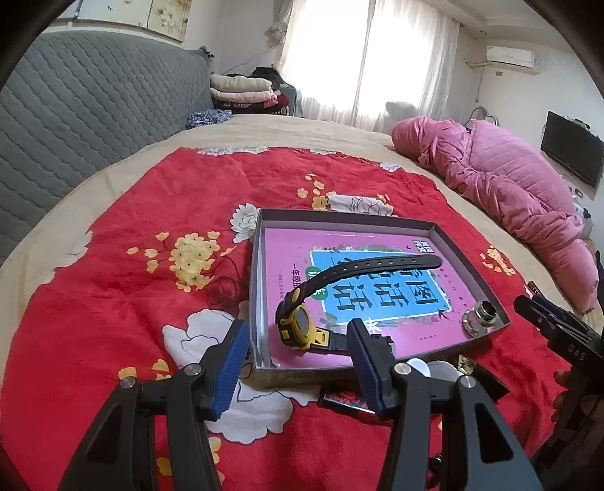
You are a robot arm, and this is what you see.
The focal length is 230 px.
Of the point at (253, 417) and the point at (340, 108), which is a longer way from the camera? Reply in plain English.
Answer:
Looks like the point at (340, 108).
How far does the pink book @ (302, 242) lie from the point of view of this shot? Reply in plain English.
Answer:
30.9 centimetres.
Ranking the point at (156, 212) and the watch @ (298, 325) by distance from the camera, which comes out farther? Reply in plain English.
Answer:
Farther: the point at (156, 212)
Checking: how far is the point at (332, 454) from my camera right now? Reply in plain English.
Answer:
I'd say 12.5 centimetres.
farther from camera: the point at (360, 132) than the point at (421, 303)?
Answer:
Yes.
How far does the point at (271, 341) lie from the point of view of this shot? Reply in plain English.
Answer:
19.4 centimetres.
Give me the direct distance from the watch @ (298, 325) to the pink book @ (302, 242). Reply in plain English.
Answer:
Approximately 15.4 centimetres.
